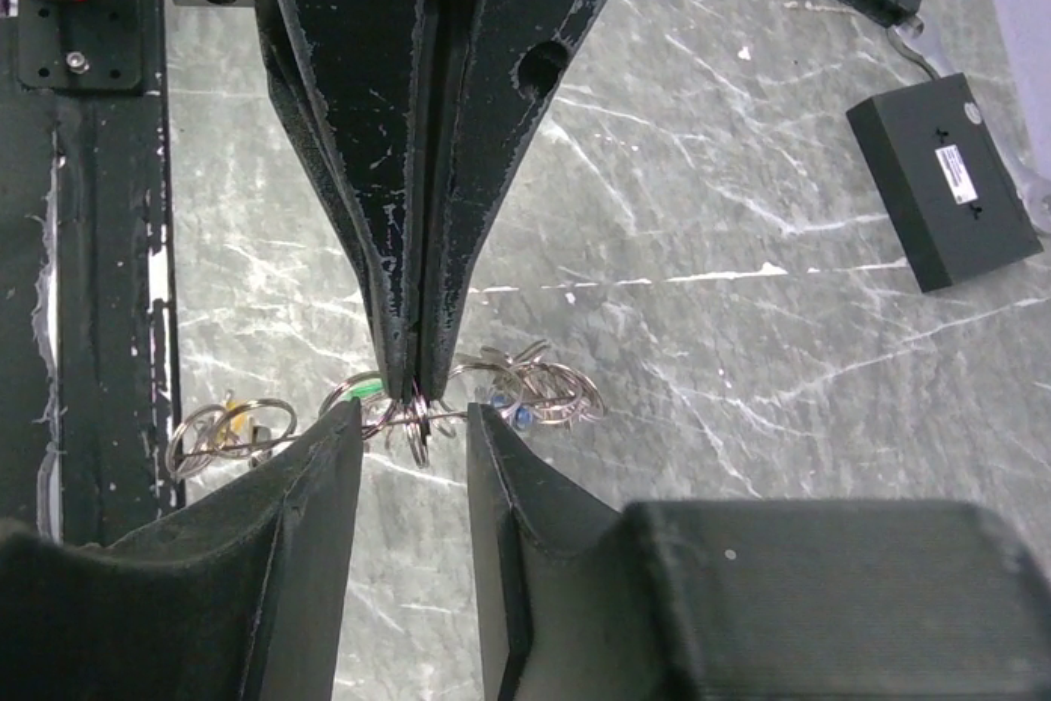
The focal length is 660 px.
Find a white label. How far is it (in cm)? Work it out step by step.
Pixel: (949, 157)
Edges: (944, 146), (967, 200)
Size in pixels = √((967 - 944)² + (200 - 146)²) = 59 px
Actual size ≈ 4.6 cm
Distance = focal length × actual size / size in pixels = 660 × 4.6 / 59 = 51.5 cm
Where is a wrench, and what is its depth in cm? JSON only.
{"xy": [914, 36], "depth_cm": 55.0}
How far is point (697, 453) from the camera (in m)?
0.448
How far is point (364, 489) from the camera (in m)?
0.399
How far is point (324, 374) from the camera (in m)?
0.407
